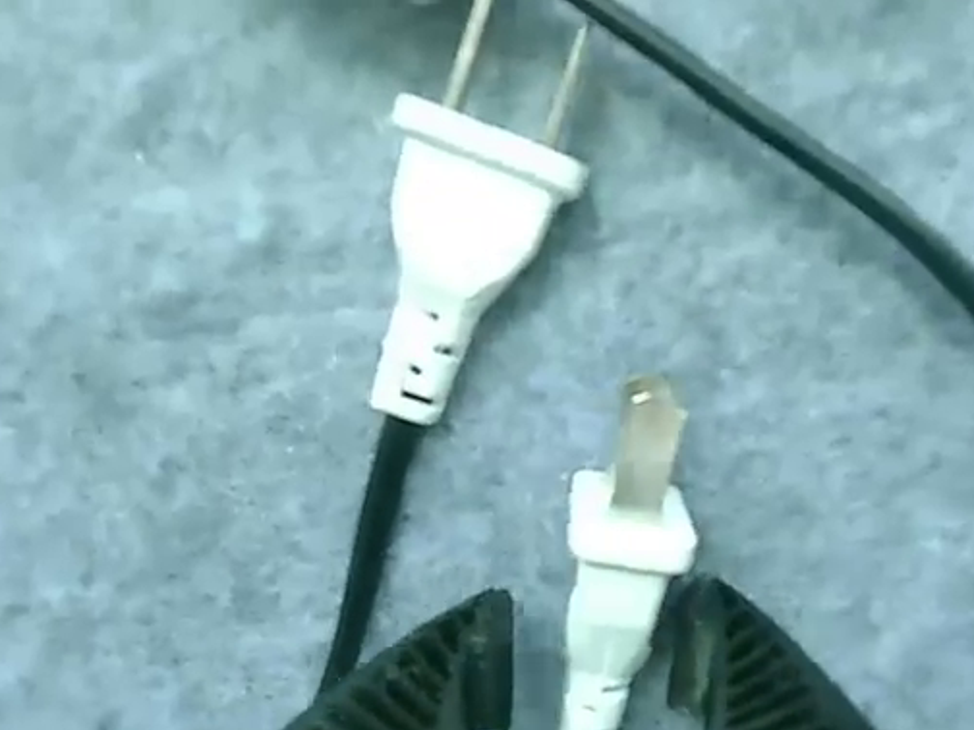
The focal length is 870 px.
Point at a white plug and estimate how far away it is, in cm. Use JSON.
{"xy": [480, 192], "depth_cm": 12.4}
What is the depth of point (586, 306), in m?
0.135
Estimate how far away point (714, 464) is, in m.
0.137
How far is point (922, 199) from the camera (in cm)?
12.6
